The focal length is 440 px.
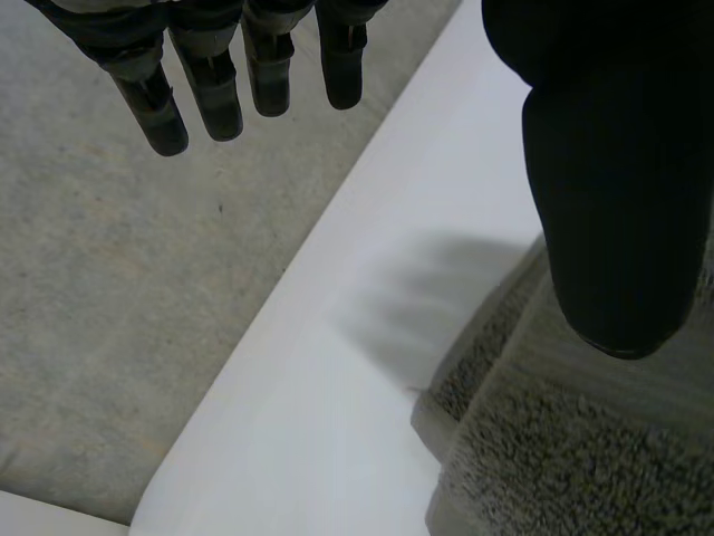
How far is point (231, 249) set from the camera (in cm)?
49.5

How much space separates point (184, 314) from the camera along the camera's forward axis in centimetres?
48.8

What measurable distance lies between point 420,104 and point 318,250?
0.18 m

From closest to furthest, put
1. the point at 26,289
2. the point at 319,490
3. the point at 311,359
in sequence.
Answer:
the point at 319,490, the point at 311,359, the point at 26,289

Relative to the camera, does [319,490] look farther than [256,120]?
No

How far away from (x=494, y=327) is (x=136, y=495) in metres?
0.49

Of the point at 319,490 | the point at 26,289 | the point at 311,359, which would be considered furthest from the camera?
the point at 26,289

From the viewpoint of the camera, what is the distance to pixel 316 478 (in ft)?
0.81

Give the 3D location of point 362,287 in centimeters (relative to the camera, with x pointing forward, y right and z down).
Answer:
(32.9, 0.3, 1.2)

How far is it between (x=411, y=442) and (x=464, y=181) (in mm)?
173

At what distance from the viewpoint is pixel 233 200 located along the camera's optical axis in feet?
1.60

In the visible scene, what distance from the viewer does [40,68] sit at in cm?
40.4

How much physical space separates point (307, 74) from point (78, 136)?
24.5 centimetres

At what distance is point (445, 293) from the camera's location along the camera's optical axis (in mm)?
245

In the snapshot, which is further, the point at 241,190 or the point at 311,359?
the point at 241,190

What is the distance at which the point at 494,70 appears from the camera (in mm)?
351

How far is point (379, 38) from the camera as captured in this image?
1.701 feet

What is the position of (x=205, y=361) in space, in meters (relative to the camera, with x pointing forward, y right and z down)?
(0.505, -0.176, 0.103)

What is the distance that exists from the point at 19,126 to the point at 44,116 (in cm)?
2.3

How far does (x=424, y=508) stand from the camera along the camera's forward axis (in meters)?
0.18

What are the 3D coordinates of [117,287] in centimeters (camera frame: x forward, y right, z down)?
(45.9, -25.3, 1.7)

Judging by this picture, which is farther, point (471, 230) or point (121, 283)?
point (121, 283)

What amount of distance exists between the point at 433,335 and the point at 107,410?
1.356 ft
